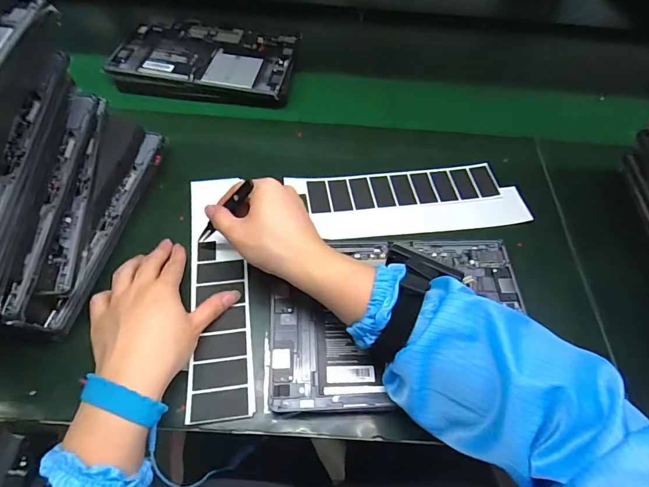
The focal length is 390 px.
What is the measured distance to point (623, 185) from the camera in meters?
0.466

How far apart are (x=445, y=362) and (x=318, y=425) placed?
13.5 centimetres

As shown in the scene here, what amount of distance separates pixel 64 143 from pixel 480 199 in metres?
0.466

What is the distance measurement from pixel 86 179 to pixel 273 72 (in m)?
0.301

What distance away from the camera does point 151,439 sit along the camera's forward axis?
32.8 cm

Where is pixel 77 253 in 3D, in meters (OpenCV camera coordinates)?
(-0.231, 0.010, 0.364)

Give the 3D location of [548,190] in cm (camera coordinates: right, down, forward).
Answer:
(28.1, -6.6, 48.4)

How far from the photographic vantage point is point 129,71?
0.559 metres

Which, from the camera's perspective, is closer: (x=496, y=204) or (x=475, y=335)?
(x=475, y=335)

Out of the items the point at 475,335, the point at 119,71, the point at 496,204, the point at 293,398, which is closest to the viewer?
the point at 475,335

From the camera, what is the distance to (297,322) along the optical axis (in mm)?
375

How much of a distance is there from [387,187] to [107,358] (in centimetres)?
34.5

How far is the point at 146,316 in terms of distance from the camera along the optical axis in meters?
0.329

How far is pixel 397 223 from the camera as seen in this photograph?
1.481 ft

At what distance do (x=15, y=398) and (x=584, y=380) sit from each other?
453 mm

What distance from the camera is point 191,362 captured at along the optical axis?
36.0 centimetres

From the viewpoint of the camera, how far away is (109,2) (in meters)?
0.788

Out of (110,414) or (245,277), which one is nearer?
(110,414)

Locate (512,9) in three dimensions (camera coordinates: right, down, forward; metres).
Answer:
(0.511, -0.637, 1.056)

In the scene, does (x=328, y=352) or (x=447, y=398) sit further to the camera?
(x=328, y=352)

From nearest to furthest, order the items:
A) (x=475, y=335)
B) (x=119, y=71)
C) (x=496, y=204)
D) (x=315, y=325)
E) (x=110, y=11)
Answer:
(x=475, y=335) < (x=315, y=325) < (x=496, y=204) < (x=119, y=71) < (x=110, y=11)

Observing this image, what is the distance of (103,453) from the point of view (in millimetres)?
275

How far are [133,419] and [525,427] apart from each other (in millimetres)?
273
